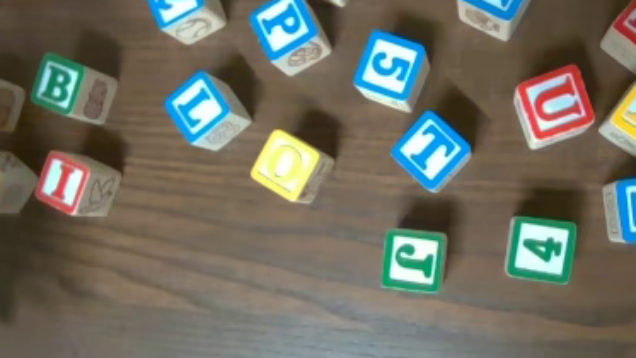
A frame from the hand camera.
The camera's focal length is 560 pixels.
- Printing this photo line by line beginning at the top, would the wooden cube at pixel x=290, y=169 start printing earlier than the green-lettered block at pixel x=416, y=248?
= yes
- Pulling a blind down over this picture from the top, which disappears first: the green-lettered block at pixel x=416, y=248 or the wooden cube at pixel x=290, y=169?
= the wooden cube
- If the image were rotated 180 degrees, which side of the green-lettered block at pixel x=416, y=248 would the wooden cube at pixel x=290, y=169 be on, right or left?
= right
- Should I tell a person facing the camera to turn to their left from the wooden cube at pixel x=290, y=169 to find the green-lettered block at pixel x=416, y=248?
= yes
